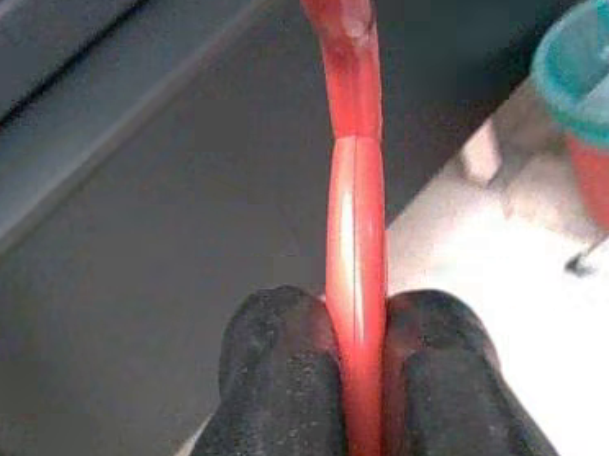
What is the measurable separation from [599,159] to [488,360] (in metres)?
0.83

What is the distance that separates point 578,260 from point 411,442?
0.86 m

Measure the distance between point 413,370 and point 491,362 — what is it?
0.037 ft

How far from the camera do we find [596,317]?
80.1cm

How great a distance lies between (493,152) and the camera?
102.5cm

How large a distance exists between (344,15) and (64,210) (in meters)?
0.49

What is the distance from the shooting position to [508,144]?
1059 mm

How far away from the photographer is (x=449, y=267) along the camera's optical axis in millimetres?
932

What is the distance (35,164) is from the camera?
55.5cm

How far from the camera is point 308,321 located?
83mm

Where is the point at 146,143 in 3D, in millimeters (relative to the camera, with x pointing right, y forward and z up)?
(-132, 565, 70)

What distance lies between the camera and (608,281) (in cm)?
83.3

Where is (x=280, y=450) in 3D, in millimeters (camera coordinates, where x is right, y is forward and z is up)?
(-2, 60, -20)

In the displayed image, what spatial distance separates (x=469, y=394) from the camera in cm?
6.4

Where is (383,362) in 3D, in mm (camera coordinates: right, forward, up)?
(10, 82, -17)

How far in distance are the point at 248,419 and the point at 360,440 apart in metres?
0.02

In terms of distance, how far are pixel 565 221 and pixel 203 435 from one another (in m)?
0.92

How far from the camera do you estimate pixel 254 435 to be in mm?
62

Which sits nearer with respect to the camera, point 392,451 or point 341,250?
point 392,451
